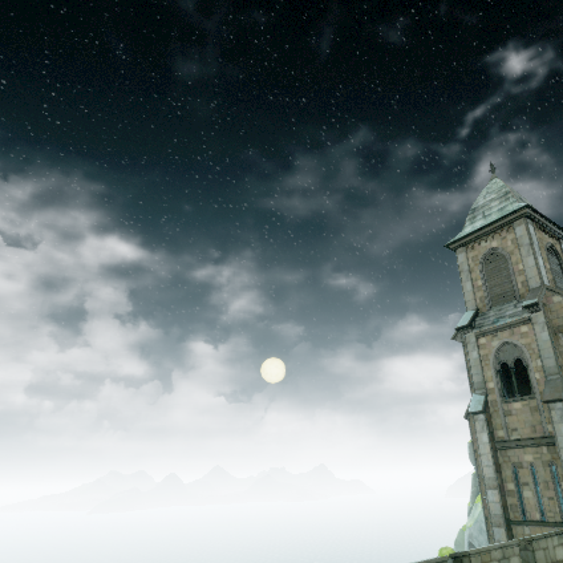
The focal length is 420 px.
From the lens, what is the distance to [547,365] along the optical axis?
774 inches

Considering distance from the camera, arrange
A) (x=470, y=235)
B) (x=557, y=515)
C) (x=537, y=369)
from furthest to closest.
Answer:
(x=470, y=235), (x=537, y=369), (x=557, y=515)

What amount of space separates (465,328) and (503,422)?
547cm

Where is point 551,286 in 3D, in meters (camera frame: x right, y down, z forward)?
(15.12, 0.29, 22.05)

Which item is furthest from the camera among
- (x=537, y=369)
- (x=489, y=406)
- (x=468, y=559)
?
(x=489, y=406)

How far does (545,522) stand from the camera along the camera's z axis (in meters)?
18.1

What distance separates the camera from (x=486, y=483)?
20.4 metres

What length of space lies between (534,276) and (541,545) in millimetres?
14601

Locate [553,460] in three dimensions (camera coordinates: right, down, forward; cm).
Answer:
(1278, 842, 1848)

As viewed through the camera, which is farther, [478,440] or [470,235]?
[470,235]

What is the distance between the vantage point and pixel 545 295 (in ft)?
69.6

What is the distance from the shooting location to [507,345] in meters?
21.8

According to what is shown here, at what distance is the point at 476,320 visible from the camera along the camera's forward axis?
2407cm

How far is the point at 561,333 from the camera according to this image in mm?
20085

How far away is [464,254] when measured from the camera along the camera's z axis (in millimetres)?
26380

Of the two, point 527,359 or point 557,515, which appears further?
point 527,359

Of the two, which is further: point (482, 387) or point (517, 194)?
point (517, 194)

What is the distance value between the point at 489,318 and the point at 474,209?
844 centimetres

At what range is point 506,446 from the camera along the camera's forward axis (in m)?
20.4

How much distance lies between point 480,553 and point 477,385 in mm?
13815

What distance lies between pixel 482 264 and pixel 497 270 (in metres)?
1.05

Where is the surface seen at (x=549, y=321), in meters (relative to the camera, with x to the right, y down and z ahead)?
(13.81, 2.11, 20.34)

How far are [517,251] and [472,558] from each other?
717 inches
